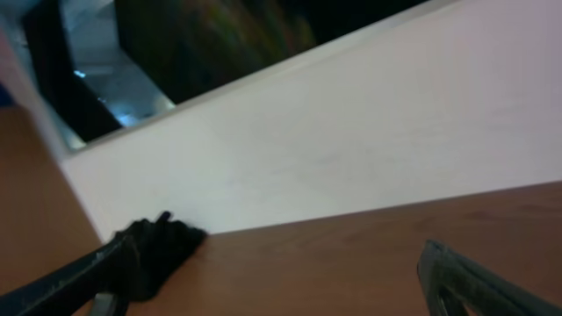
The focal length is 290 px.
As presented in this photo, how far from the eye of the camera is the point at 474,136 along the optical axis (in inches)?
20.99

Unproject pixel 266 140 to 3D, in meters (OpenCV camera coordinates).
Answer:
(-0.028, -0.037, 0.676)

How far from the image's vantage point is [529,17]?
0.454 m

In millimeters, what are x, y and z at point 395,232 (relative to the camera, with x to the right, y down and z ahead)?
(222, 143, 538)

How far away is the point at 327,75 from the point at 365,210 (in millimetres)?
314

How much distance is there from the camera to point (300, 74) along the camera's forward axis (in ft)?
1.968

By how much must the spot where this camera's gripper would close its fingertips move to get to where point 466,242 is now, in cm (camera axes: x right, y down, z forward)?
(29.8, 10.2, 35.2)

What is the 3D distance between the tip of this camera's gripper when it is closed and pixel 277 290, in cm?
45.0

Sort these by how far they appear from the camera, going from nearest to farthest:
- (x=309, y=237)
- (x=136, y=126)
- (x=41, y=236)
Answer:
(x=309, y=237)
(x=136, y=126)
(x=41, y=236)

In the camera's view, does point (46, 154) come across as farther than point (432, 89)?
Yes

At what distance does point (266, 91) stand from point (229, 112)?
10.9cm

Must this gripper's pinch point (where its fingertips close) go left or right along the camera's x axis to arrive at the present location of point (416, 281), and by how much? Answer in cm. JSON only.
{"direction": "right", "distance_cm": 20.1}

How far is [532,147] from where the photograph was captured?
0.509 metres

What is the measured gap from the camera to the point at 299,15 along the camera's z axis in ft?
2.056

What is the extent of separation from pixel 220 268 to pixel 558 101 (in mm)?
709

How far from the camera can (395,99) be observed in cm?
55.6

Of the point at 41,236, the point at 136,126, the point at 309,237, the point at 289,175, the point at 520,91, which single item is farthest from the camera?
the point at 41,236

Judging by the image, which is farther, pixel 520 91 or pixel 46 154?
pixel 46 154

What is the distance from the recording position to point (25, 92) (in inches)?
37.20

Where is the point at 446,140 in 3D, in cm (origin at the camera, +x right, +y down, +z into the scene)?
(32.7, -3.2, 55.1)

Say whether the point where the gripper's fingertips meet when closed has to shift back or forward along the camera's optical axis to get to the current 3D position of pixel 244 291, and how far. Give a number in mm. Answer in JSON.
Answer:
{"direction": "forward", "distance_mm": 432}

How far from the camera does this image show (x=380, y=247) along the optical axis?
50.9 centimetres

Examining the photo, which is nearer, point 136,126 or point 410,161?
point 410,161

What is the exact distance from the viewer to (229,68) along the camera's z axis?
2.352 feet

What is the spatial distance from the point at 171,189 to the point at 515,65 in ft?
2.731

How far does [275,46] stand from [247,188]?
354mm

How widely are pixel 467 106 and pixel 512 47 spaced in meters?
0.111
